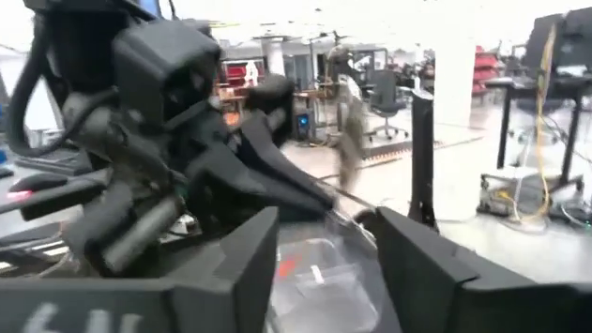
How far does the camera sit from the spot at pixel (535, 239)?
Approximately 197.3 centimeters.
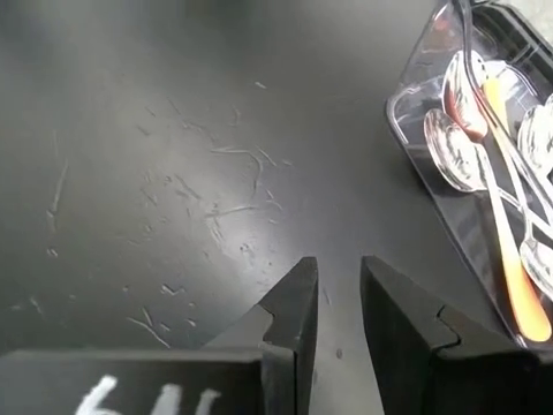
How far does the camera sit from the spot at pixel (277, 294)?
Approximately 7.6 centimeters.
